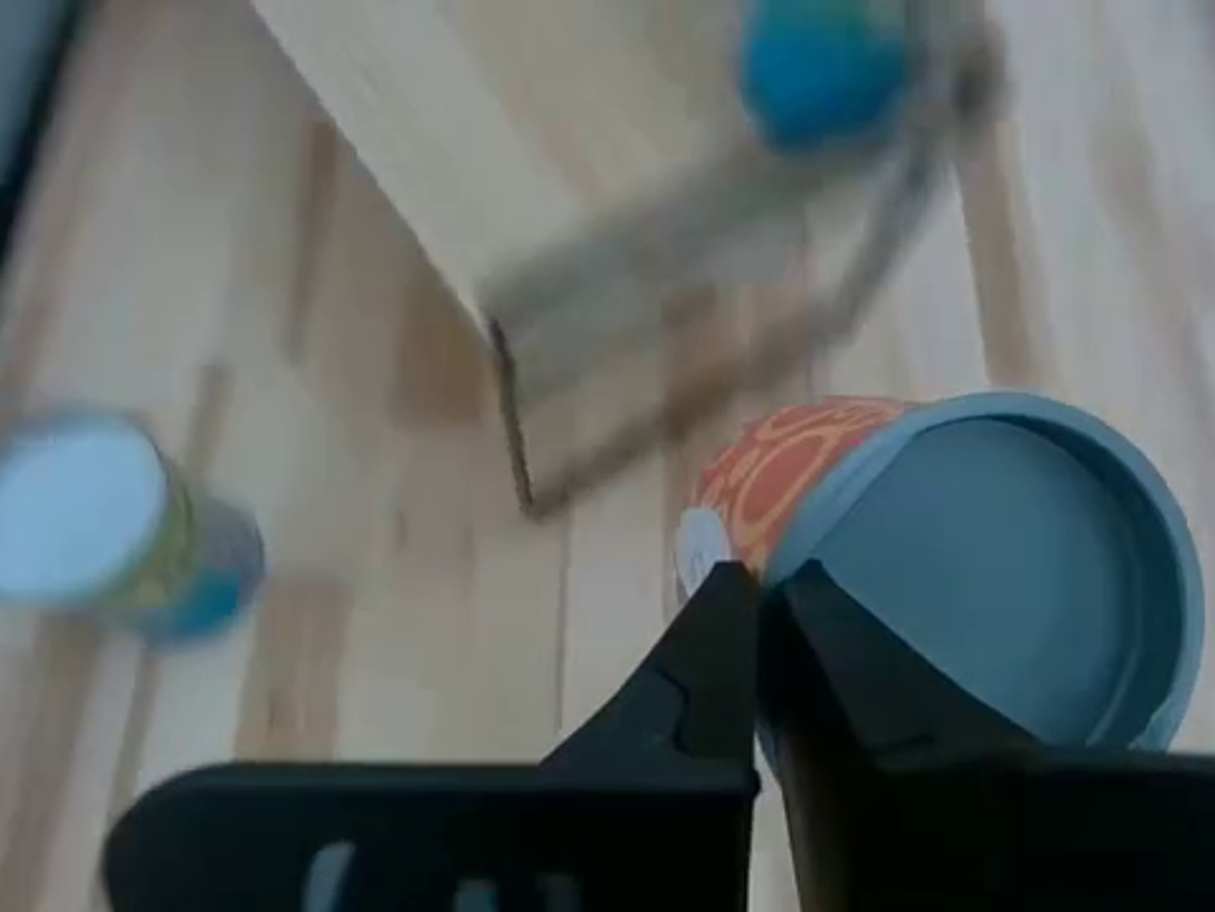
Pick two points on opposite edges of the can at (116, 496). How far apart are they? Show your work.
True span ≈ 6.4 cm
Edge pixels: (87, 614), (134, 425)
Apparent span = √((134 - 87)² + (614 - 425)²) = 195 px
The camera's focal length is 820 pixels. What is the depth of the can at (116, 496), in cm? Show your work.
Depth = focal length × true span / apparent span = 820 × 6.4 / 195 = 26.9 cm
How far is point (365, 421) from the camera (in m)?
0.393
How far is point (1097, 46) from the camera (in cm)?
54.9
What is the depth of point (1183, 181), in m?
0.514
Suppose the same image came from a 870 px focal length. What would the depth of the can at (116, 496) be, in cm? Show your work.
Depth = focal length × true span / apparent span = 870 × 6.4 / 195 = 28.6 cm
